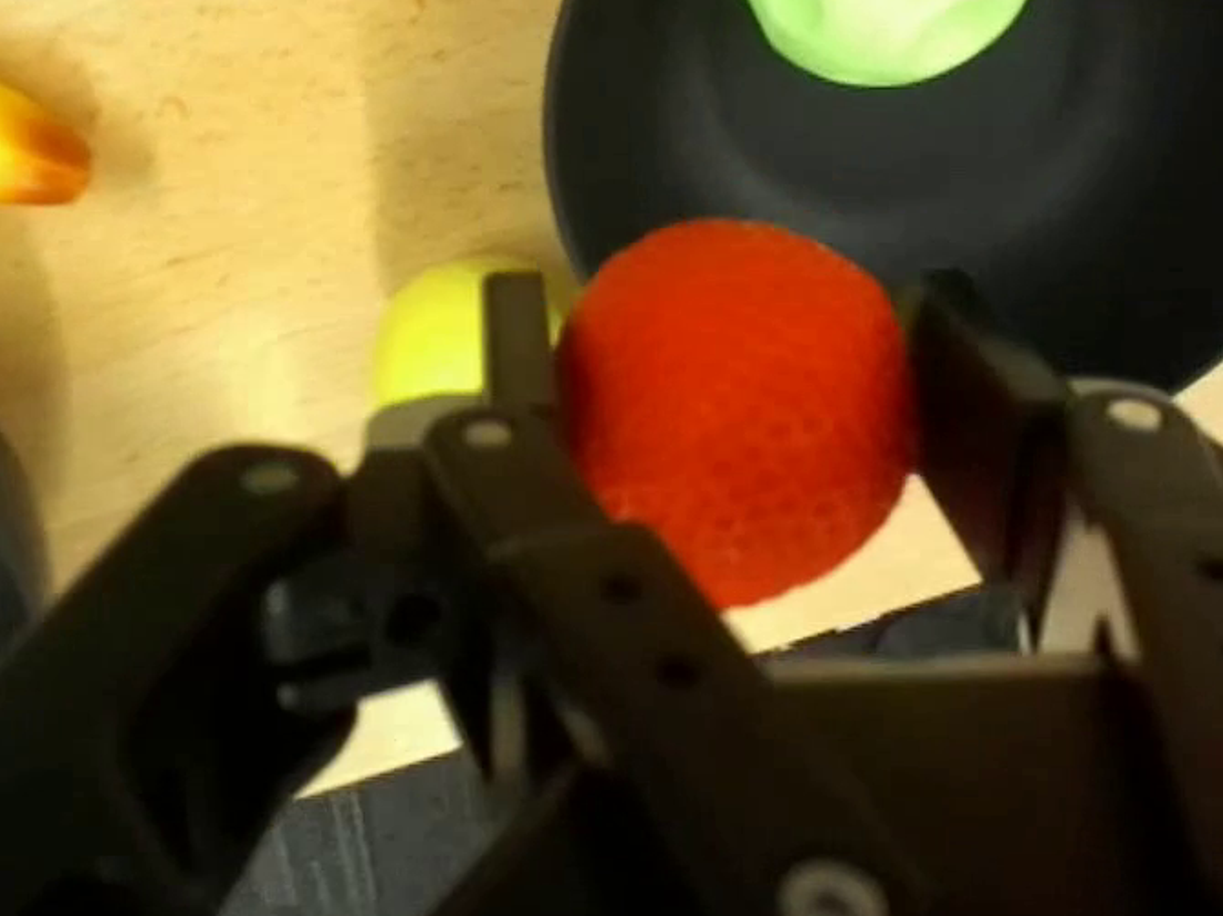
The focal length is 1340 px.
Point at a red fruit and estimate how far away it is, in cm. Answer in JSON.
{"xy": [731, 354], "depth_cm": 14.6}
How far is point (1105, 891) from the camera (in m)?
0.078
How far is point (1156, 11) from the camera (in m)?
0.316
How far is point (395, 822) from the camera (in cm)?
159.5
